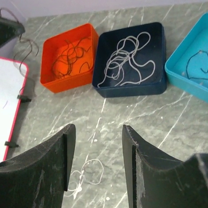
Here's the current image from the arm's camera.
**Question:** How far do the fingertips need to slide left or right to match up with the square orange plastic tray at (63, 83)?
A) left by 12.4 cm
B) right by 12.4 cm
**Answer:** A) left by 12.4 cm

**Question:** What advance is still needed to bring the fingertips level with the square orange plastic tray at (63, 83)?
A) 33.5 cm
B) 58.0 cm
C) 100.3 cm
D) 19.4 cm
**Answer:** A) 33.5 cm

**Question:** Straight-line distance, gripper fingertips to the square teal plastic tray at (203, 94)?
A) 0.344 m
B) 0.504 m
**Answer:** A) 0.344 m

